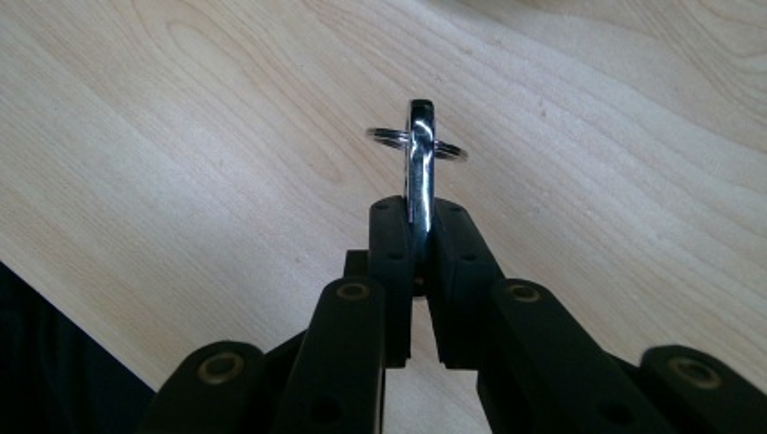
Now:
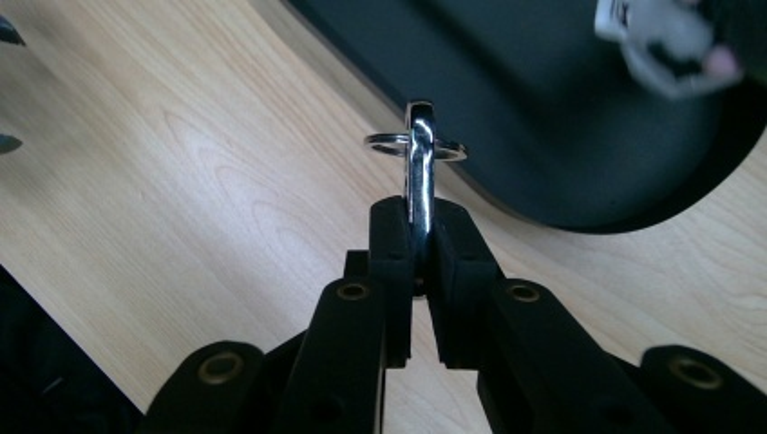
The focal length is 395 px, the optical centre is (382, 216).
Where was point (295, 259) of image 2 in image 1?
[194, 61]
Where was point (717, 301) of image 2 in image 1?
[723, 65]
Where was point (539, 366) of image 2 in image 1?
on the gripper
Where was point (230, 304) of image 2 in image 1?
[118, 128]
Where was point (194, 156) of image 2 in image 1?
out of view
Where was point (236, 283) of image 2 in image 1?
[122, 99]
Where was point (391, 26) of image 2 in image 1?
out of view
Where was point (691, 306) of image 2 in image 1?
[692, 76]
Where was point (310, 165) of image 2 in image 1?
out of view
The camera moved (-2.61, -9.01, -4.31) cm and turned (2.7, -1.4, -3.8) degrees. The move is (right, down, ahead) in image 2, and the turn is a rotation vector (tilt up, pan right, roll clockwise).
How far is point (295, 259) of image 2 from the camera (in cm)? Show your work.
Same point in image 1: (194, 61)
Lens distortion: small
Corrected for the turn = (194, 61) rotated by (-2.7, 1.4, 3.8) degrees = (219, 72)
Disparity in y = 72 - 259 = -187 px
Pixels from centre = 72 - 216 = -144 px
Depth = (focal length * move down - pixels from centre * move ahead) / disparity = (395 * (-9.01) - (-144) * (-4.31)) / (-187) = (-3558.95 - 620.64) / (-187) = -4179.59 / (-187) = 22.4 cm
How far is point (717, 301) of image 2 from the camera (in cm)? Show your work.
Same point in image 1: (723, 65)
Lens distortion: small
Corrected for the turn = (723, 65) rotated by (-2.7, 1.4, 3.8) degrees = (743, 106)
Disparity in y = 106 - 301 = -195 px
Pixels from centre = 106 - 216 = -110 px
Depth = (focal length * move down - pixels from centre * move ahead) / disparity = (395 * (-9.01) - (-110) * (-4.31)) / (-195) = (-3558.95 - 474.1) / (-195) = -4033.05 / (-195) = 20.7 cm
